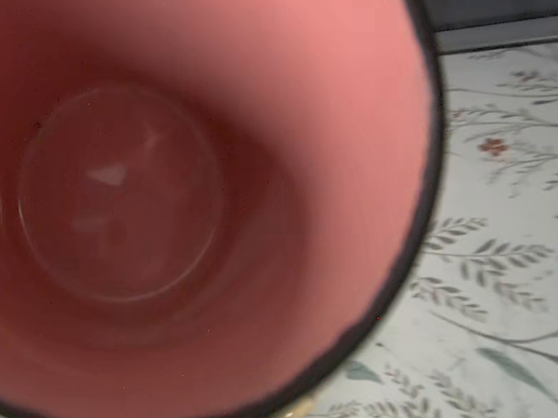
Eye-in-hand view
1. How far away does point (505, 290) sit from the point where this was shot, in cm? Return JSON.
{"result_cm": 36.1}
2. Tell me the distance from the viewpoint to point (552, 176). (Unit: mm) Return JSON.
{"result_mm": 378}
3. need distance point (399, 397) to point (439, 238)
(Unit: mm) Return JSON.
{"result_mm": 101}
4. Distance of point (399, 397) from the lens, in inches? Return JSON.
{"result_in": 13.8}
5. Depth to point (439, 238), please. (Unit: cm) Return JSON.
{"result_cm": 38.2}
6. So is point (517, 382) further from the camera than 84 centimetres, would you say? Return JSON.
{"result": false}
